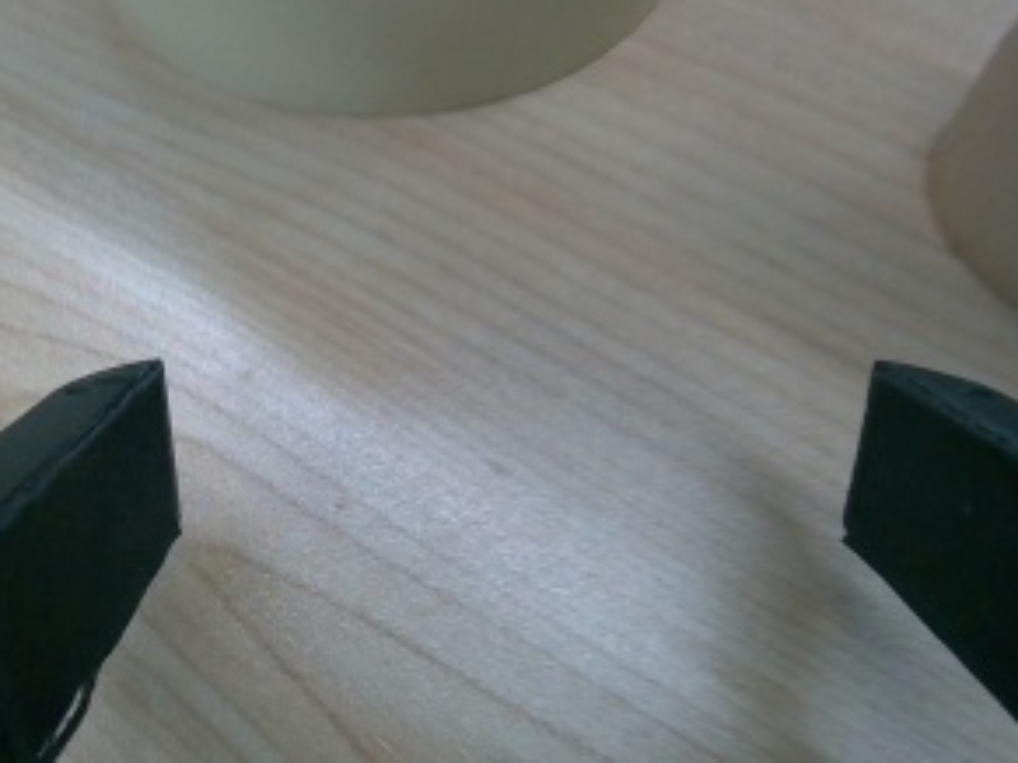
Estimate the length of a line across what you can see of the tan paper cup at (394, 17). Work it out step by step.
True size ≈ 10.2 cm
Edge pixels: (124, 17), (645, 17)
Size in pixels = 645 − 124 = 521 px
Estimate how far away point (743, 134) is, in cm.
14.3
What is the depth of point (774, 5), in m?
0.159
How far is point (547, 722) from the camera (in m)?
0.097
